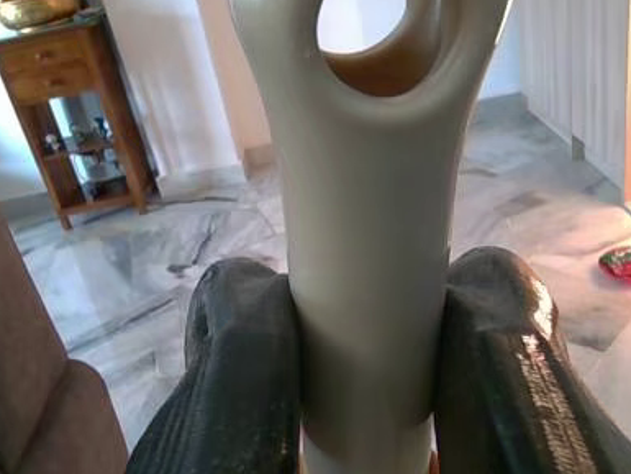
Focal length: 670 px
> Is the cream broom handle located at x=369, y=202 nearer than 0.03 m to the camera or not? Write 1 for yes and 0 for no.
0
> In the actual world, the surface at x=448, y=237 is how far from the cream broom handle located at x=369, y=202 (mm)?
14
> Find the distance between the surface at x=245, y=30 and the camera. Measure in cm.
6.7
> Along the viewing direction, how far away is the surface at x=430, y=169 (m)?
0.072
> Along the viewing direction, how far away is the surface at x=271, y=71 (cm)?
6.7
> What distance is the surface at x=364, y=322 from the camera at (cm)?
8.0
